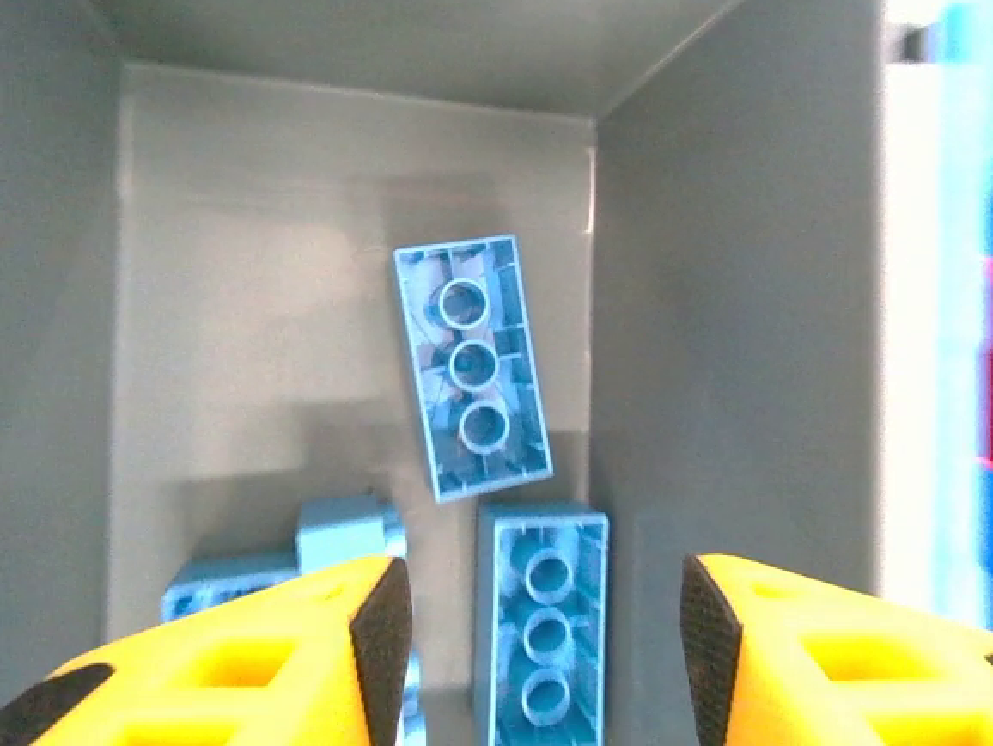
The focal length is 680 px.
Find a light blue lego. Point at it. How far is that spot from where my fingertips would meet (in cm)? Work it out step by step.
Where the fingertips would meet: pixel (545, 591), depth ≈ 9.3 cm
Light blue lego: pixel (464, 303), depth ≈ 18.3 cm
Forward = object depth - fingertip depth = 18.3 - 9.3 = 9.0 cm
Right of the fingertips ≈ -2.1 cm
Down from the fingertips ≈ -4.4 cm
Distance = sqrt(forward^2 + right^2 + down^2) = sqrt(9.0^2 + (-2.1)^2 + (-4.4)^2) = 10.2 cm
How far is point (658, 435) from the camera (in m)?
0.17
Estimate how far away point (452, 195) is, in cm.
19.5
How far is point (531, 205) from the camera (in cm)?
20.2
